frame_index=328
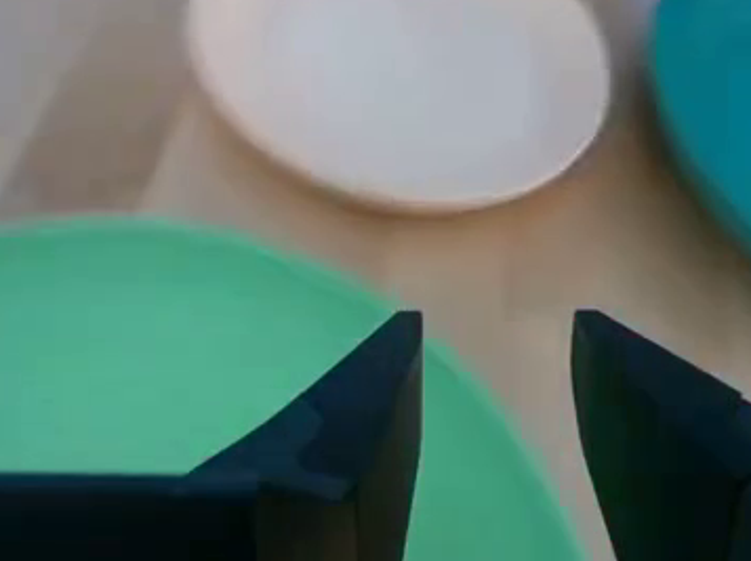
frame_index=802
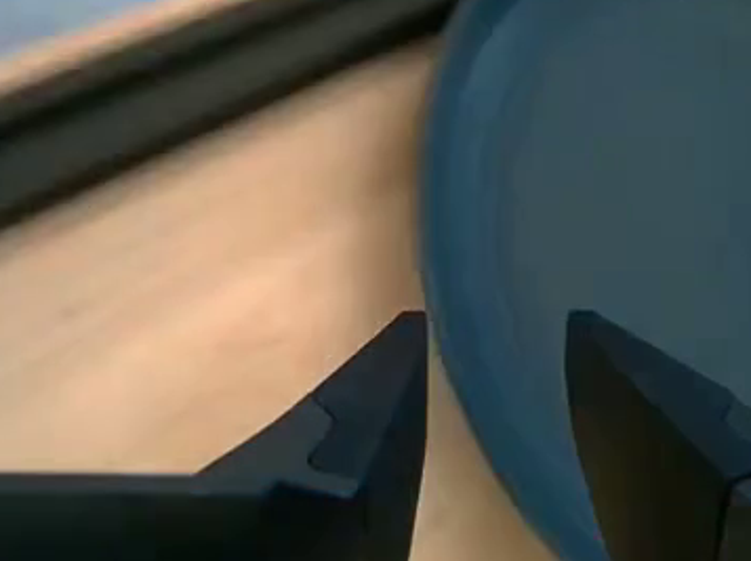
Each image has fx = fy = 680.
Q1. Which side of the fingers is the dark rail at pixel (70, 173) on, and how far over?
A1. left: 8.0 cm

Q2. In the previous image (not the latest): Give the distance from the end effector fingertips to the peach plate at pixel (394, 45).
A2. 22.6 cm

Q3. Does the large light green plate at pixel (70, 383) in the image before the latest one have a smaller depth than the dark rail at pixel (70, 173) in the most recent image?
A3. nope

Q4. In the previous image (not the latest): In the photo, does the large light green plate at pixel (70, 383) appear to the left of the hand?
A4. yep

